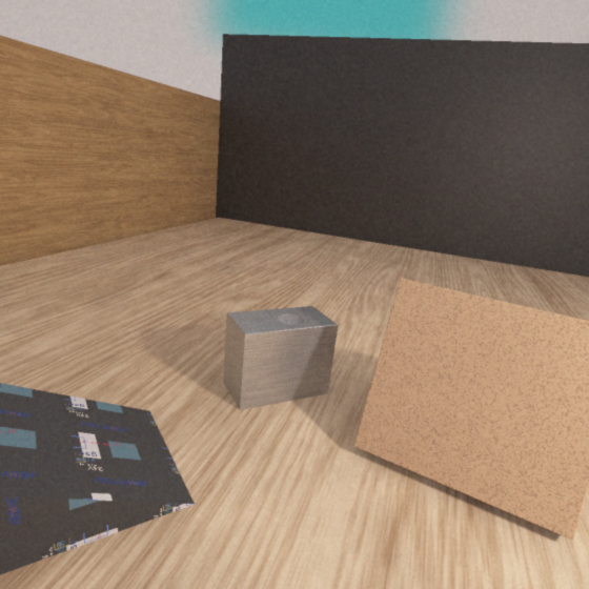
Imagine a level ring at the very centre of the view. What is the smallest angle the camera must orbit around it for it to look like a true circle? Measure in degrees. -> 71
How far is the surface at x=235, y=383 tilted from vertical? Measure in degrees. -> 0
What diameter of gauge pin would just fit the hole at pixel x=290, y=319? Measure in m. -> 0.02
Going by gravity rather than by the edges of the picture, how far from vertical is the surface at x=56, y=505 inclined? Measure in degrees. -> 0
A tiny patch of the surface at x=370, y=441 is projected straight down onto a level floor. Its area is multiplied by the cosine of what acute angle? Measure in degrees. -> 69
